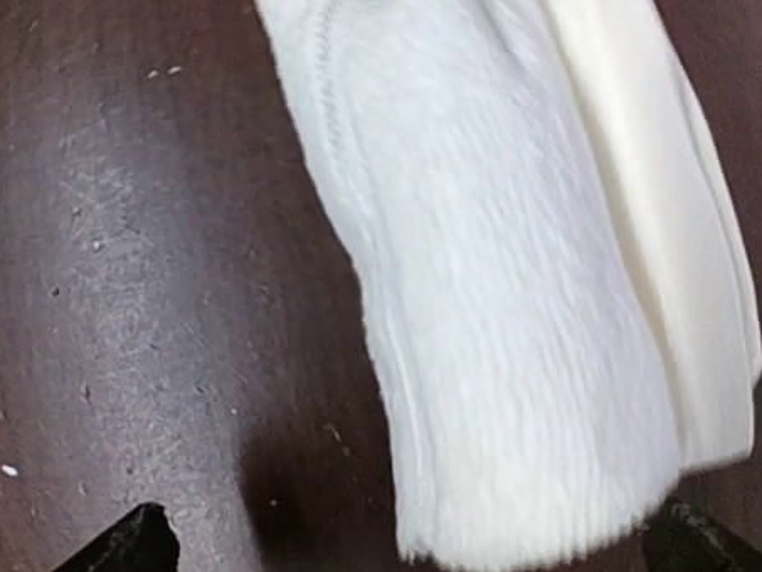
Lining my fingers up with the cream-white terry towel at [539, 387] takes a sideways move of 0.6 in to the right.
